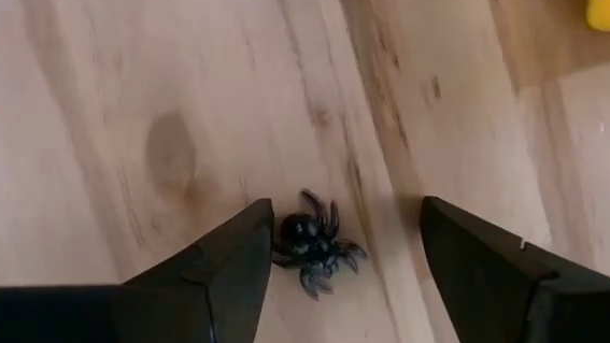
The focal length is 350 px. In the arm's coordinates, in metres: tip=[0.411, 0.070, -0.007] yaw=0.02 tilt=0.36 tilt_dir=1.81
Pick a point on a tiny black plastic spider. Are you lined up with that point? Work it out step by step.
Tiny black plastic spider: at (313, 243)
Spot straight below the gripper: (353, 211)
Gap right in the image ≈ -0.012 m
Gap up in the image ≈ -0.010 m
Image right, in the arm's axes = (cos(yaw), sin(yaw)) = (cos(0.02), sin(0.02)) = (1.000, 0.020)
Image up, in the arm's axes = (-sin(yaw), cos(yaw)) = (-0.020, 1.000)
Move = gap right * image right + gap up * image up = -0.012 * (1.000, 0.020) + (-0.010) * (-0.020, 1.000) = (-0.012, -0.010) m
New position = tip + move = (0.411, 0.070) + (-0.012, -0.010) = (0.399, 0.060) m
Length of the move = sqrt((-0.012)^2 + (-0.010)^2) = 0.016 m
Lined up (within 0.02 m)? 0.016 < 0.02, so yes
